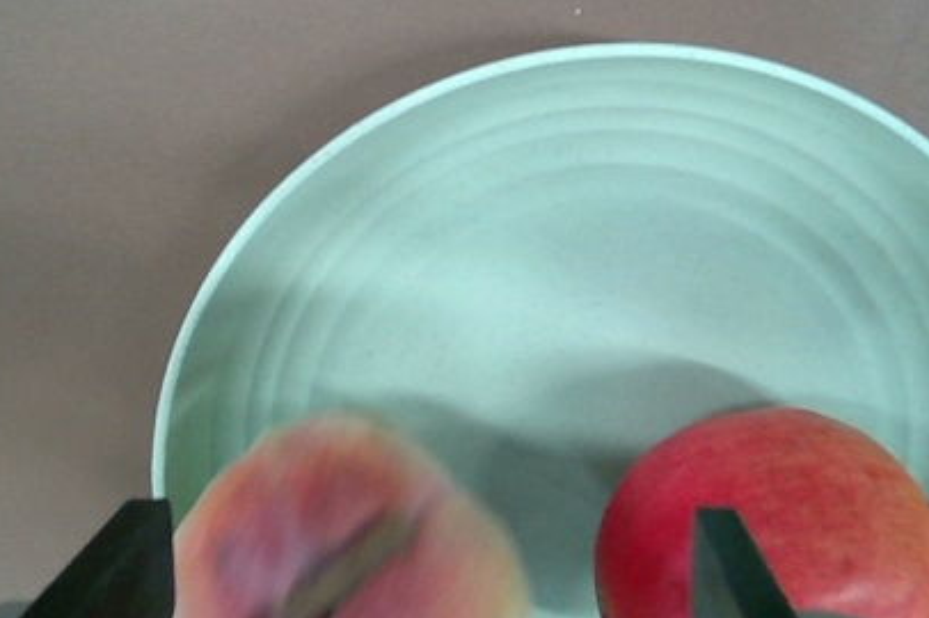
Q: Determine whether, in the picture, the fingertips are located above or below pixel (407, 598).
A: above
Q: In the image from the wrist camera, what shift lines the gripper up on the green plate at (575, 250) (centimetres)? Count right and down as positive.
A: [+3.1, -4.1]
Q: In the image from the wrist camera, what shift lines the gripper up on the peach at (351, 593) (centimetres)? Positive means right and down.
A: [-2.0, +2.4]
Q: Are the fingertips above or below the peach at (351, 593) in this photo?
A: above
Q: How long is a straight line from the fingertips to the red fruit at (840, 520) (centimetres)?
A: 7.7
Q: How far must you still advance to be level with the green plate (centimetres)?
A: 6.4
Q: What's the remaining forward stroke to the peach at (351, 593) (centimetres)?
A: 1.7
